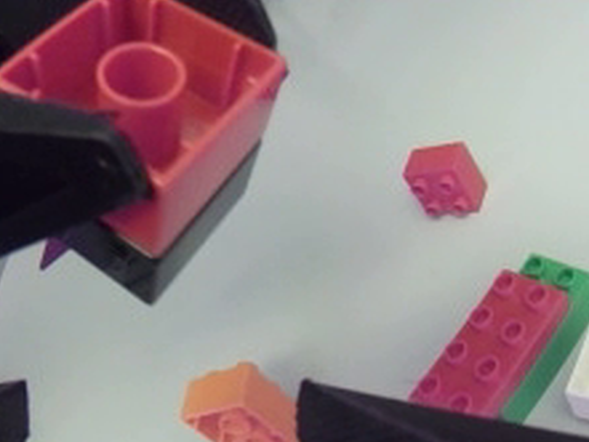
A string stretched from the spot at pixel <246, 43> to the spot at pixel <550, 169> would measure 24.1 cm.
The picture puts the spot at pixel <89, 209> at a depth of 7.6 cm.
The estimated depth of the spot at pixel <235, 43> from the camera is 8.9 cm.
Going straight from the spot at pixel <235, 43> to the spot at pixel <78, 414> covers 37.1 cm.
The range from the camera to the spot at pixel <550, 169> is 28.7 cm.
